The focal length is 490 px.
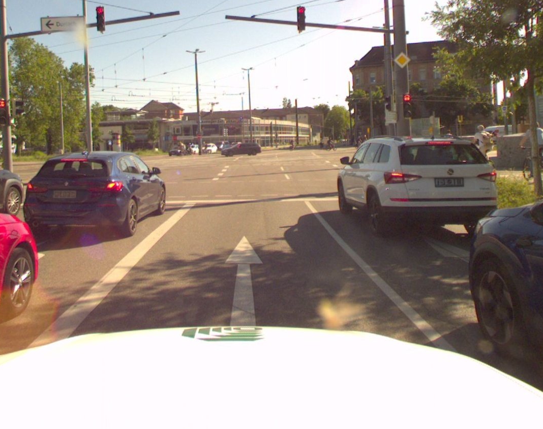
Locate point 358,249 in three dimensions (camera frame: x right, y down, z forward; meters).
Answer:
(1.20, 0.46, 7.47)

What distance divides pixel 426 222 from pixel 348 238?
4.01 feet

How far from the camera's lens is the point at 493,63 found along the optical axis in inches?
357

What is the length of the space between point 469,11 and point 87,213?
8.52 meters

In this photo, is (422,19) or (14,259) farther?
(422,19)

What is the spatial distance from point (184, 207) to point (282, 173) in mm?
14236

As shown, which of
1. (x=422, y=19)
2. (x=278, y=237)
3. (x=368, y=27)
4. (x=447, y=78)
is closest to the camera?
(x=278, y=237)

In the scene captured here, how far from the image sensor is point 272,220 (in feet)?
33.1

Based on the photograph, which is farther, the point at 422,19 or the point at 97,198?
the point at 422,19

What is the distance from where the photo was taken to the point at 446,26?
10108 mm

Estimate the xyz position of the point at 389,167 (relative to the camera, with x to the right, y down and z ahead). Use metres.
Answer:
(1.79, -0.75, 7.95)

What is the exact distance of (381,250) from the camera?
7.48 m

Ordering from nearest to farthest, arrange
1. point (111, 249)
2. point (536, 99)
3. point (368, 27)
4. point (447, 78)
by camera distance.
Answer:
point (111, 249), point (536, 99), point (447, 78), point (368, 27)

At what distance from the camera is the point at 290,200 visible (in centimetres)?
1361

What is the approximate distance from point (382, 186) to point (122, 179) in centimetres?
423

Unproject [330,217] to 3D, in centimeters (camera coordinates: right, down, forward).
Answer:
(115, 3, 1050)

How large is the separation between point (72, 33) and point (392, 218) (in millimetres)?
12976

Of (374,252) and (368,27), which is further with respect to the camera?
(368,27)

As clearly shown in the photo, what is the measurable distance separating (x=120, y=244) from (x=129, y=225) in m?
0.58

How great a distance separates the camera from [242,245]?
7.71m

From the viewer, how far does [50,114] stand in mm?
69609

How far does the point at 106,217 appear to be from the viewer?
7.71m

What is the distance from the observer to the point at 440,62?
11196 mm
